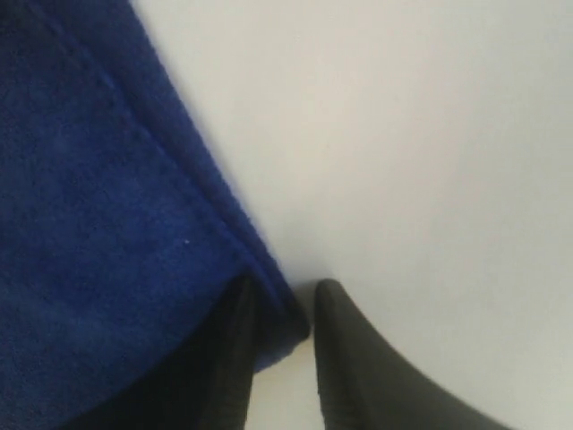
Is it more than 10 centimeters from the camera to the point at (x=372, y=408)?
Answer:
No.
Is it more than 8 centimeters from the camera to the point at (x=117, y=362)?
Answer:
Yes.
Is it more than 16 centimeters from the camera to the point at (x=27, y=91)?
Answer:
No.
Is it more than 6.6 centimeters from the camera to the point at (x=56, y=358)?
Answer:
Yes.
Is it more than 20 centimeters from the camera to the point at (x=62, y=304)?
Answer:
No.
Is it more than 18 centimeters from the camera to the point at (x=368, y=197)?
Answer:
No.
